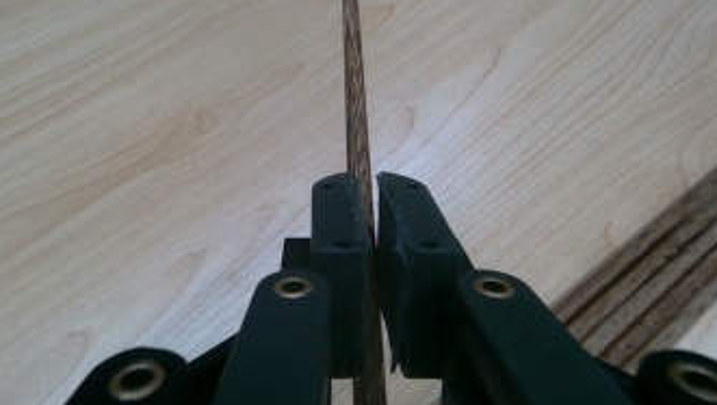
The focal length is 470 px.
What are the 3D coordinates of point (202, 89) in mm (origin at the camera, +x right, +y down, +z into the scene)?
(-78, -56, 227)

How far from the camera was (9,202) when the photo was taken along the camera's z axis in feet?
0.628

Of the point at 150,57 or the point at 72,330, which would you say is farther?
the point at 150,57

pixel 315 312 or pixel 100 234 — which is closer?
pixel 315 312

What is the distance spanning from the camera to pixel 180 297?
175mm

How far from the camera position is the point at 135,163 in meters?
0.204

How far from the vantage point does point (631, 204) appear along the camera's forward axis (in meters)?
0.204

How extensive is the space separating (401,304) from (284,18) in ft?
0.711

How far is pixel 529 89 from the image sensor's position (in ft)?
0.771

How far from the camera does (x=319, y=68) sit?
0.778 feet

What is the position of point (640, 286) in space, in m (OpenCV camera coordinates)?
(0.103, 0.031, 0.182)

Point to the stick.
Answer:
(358, 89)

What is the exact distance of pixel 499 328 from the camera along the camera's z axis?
66 millimetres

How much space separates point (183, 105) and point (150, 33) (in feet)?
0.194

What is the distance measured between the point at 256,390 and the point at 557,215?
0.174 meters

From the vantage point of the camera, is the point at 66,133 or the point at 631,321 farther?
the point at 66,133

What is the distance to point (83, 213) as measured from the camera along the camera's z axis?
190mm

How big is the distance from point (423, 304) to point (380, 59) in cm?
18.5
